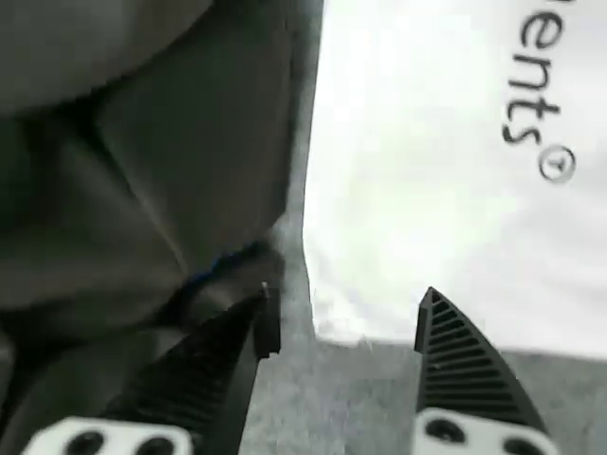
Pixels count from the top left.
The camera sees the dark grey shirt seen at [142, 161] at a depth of 11.6 centimetres.
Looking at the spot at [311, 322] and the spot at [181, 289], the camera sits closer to the spot at [181, 289].
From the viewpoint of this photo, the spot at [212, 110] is 12.5 centimetres away.
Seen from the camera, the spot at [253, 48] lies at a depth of 12.9 centimetres.
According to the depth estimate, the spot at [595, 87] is 15.3 centimetres from the camera.
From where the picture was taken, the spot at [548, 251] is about 17.4 centimetres away.
